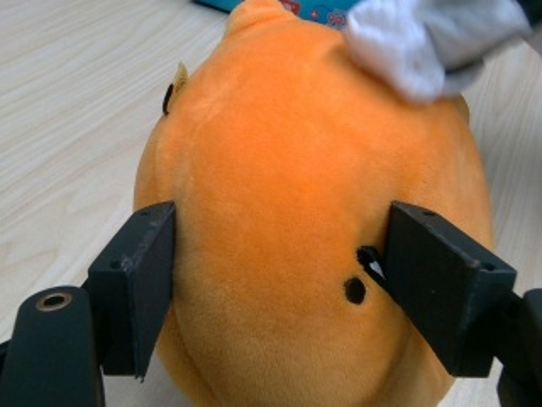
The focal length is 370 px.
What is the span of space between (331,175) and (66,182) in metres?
0.17

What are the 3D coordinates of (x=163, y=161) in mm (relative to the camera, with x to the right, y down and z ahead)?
(-28, -11, 93)

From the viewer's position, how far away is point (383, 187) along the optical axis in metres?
0.09

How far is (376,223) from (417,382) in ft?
0.13

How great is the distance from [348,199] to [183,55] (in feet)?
0.84

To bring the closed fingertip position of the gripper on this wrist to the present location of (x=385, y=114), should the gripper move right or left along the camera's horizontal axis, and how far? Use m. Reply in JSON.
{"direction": "right", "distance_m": 0.025}

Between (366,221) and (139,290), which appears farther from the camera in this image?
(366,221)

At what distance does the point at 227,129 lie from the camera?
8.8 centimetres

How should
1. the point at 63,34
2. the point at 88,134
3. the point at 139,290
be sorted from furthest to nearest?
the point at 63,34, the point at 88,134, the point at 139,290

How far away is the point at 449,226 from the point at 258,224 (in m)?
0.04

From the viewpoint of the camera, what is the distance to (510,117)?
0.28 metres

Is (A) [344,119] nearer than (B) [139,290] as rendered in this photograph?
No

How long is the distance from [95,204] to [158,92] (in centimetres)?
10.6

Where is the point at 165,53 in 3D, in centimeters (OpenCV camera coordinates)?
(-8.6, -12.2, 29.4)

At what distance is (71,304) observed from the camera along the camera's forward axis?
59 millimetres

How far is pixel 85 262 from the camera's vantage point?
16.7 centimetres

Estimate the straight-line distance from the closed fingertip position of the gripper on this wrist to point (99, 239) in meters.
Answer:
0.11

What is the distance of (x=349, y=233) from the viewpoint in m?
0.08

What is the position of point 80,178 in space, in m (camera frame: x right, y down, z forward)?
(-0.107, -0.014, 0.199)

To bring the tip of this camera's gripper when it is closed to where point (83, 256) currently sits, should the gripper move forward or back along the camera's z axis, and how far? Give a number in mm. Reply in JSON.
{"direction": "forward", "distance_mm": 54}

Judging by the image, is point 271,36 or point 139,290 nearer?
point 139,290

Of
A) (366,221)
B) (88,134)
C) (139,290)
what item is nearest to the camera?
(139,290)

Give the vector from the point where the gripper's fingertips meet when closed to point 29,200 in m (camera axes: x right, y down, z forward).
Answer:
(-0.130, -0.009, 0.072)

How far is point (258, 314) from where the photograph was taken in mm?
79

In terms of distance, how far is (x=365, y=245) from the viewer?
3.40 inches

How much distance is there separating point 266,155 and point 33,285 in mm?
136

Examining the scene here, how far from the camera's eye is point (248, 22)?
0.12 m
